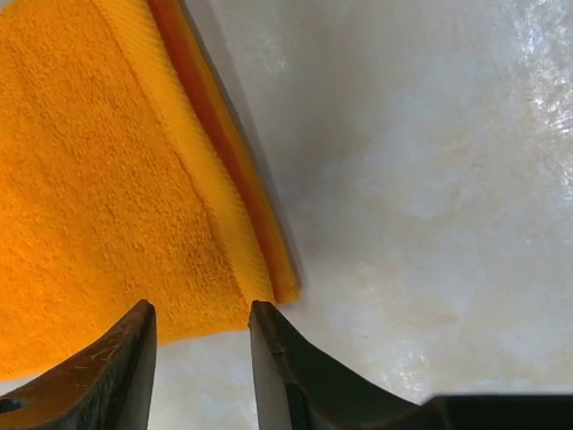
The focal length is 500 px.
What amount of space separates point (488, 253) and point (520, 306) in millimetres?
21

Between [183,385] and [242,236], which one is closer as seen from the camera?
[242,236]

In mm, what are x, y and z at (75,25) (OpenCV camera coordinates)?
(-62, -56, 141)

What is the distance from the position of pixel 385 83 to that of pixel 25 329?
0.569ft

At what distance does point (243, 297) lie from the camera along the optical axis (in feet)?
0.565

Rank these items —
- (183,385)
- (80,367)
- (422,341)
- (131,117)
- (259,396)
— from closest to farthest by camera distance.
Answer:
(80,367) → (259,396) → (131,117) → (422,341) → (183,385)

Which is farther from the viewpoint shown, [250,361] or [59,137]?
[250,361]

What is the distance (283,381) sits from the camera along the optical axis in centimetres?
8.6

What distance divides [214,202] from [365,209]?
47 mm

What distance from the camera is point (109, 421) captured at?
0.076 metres

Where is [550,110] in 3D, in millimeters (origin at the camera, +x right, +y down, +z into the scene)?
(66, -26, 137)

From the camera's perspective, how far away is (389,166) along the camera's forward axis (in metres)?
0.149

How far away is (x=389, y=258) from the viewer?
6.37 inches

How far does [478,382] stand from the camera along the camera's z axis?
0.573 ft

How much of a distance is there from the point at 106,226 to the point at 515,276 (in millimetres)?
133

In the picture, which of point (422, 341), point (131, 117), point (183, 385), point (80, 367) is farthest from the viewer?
point (183, 385)

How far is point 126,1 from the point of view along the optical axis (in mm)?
135

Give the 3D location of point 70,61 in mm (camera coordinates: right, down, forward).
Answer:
(-66, -47, 147)

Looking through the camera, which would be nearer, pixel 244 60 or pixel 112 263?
pixel 244 60

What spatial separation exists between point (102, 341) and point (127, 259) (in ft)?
0.244

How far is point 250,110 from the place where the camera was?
150 mm

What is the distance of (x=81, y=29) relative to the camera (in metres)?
0.141

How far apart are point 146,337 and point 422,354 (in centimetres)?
9.9
